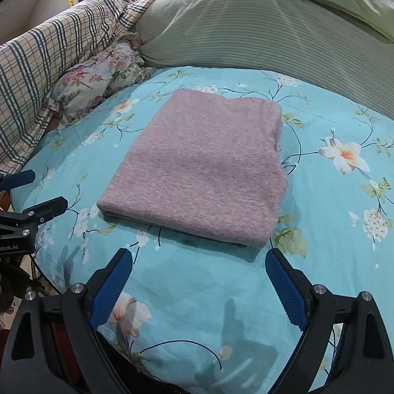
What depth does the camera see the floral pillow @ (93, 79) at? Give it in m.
0.475 m
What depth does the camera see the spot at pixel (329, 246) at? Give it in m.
0.171 m
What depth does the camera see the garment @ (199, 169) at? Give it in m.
0.229 m
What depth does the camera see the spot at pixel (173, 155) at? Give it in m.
0.246 m
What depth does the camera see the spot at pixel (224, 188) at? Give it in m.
0.211 m
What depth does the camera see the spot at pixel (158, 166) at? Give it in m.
0.244 m
